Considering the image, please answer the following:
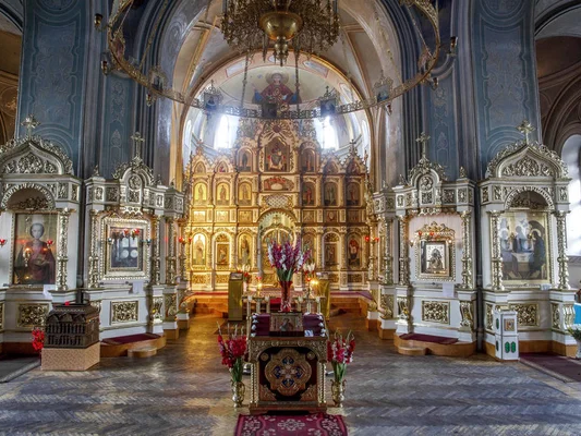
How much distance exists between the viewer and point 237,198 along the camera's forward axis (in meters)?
19.1

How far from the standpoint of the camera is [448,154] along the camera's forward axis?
393 inches

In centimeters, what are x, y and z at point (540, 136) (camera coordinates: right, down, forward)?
(571, -186, 933)

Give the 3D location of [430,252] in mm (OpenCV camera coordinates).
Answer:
(3387, 833, 9903)

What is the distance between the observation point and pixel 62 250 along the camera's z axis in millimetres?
8775

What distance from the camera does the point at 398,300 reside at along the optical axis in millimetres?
10261

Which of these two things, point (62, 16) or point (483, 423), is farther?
point (62, 16)

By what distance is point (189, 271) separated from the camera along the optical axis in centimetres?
1862

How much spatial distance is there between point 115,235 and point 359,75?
503 inches

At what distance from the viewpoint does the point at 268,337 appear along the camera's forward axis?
5230mm

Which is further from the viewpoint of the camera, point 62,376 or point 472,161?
point 472,161

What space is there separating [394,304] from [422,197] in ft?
9.97

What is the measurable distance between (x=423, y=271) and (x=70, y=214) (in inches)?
325

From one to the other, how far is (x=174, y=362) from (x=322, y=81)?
1748cm

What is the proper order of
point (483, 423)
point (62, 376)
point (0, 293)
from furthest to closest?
point (0, 293)
point (62, 376)
point (483, 423)

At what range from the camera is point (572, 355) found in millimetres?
8421

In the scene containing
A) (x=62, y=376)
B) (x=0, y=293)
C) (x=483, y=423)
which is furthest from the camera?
(x=0, y=293)

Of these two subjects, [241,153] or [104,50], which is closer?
[104,50]

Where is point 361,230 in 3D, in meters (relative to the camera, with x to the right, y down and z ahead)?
(3.34, 0.59, 19.19)

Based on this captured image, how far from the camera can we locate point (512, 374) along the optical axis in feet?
24.0

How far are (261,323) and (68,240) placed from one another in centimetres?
541

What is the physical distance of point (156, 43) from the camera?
11.0 m

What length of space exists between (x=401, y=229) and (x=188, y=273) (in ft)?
37.0
